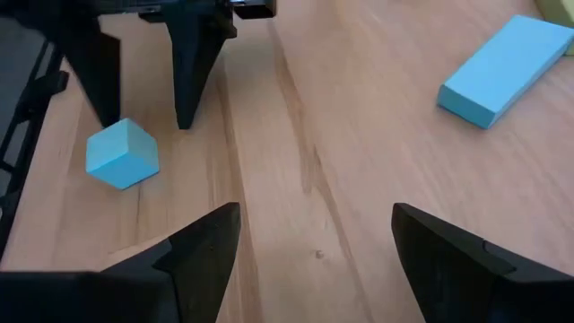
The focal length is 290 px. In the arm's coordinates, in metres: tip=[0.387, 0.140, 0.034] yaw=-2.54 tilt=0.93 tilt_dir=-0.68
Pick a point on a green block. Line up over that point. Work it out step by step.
Green block: at (559, 17)
Spot straight below the gripper: (339, 238)
Gap right in the image ≈ 0.126 m
Gap up in the image ≈ 0.104 m
Image right, in the arm's axes = (cos(yaw), sin(yaw)) = (cos(-2.54), sin(-2.54)) = (-0.824, -0.566)
Image up, in the arm's axes = (-sin(yaw), cos(yaw)) = (0.566, -0.824)
Move = gap right × image right + gap up × image up = 0.126 × (-0.824, -0.566) + 0.104 × (0.566, -0.824) = (-0.045, -0.157) m
New position = tip + move = (0.387, 0.140) + (-0.045, -0.157) = (0.342, -0.017) m
Distance to move = √((-0.045)² + (-0.157)²) = 0.163 m
Lined up to begin with (within 0.02 m)? 0.163 ≥ 0.02, so no
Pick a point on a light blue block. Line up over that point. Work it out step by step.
Light blue block: at (507, 65)
Spot straight below the gripper: (339, 238)
Gap right in the image ≈ 0.092 m
Gap up in the image ≈ 0.074 m
Image right, in the arm's axes = (cos(yaw), sin(yaw)) = (cos(-2.54), sin(-2.54)) = (-0.824, -0.566)
Image up, in the arm's axes = (-sin(yaw), cos(yaw)) = (0.566, -0.824)
Move = gap right × image right + gap up × image up = 0.092 × (-0.824, -0.566) + 0.074 × (0.566, -0.824) = (-0.034, -0.113) m
New position = tip + move = (0.387, 0.140) + (-0.034, -0.113) = (0.353, 0.027) m
Distance to move = √((-0.034)² + (-0.113)²) = 0.118 m
Lined up to begin with (within 0.02 m)? 0.118 ≥ 0.02, so no
